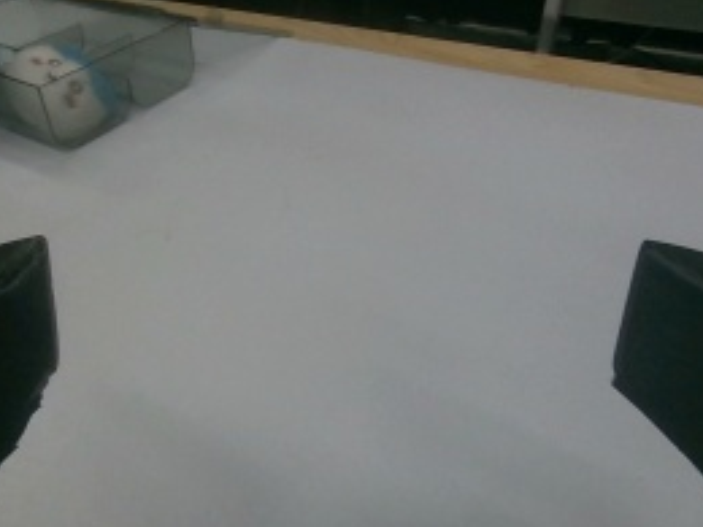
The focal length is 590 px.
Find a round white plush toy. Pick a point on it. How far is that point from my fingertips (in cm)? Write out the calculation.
Where the fingertips would meet: pixel (321, 263), depth ≈ 11.2 cm
Round white plush toy: pixel (58, 93), depth ≈ 32.7 cm
Ahead = object depth − fingertip depth = 32.7 − 11.2 = 21.5 cm
Right of the fingertips ≈ -13.0 cm
Down from the fingertips ≈ -8.2 cm
Straight-line distance = √(ahead² + right² + down²) = √(21.5² + (-13.0)² + (-8.2)²) = 26.4 cm
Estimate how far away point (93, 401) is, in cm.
20.4
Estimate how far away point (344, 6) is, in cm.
179.0
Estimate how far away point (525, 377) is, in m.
0.202
